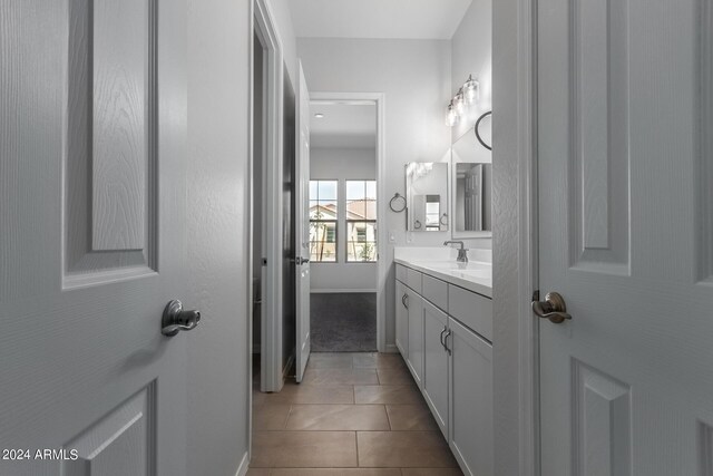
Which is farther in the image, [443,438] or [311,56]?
[311,56]

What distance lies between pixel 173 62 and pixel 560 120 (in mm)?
785

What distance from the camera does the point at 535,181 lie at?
0.86 m

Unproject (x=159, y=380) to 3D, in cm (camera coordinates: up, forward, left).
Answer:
(-25, 62, 34)

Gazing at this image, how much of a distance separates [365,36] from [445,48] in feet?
2.40

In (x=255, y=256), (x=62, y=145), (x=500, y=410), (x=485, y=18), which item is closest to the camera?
(x=62, y=145)

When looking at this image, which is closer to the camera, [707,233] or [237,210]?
[707,233]

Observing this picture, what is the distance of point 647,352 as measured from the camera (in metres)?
0.54

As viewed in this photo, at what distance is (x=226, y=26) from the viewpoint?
1.31 metres

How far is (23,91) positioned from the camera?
0.37 metres

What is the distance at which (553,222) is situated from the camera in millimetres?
792

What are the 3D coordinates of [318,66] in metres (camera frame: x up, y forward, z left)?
(1.56, 3.24, 0.35)

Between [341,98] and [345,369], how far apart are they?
2340mm

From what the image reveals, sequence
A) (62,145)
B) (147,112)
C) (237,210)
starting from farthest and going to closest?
1. (237,210)
2. (147,112)
3. (62,145)

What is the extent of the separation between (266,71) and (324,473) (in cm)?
227

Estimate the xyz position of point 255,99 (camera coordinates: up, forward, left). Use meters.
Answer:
(1.18, 3.05, 0.86)

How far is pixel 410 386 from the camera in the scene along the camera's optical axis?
2461 mm

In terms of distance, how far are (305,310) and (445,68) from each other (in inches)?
97.8

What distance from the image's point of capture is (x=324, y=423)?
1.96 metres

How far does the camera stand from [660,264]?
0.52 meters

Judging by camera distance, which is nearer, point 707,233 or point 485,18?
point 707,233

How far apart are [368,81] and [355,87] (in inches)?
4.9

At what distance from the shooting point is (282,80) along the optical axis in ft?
7.91
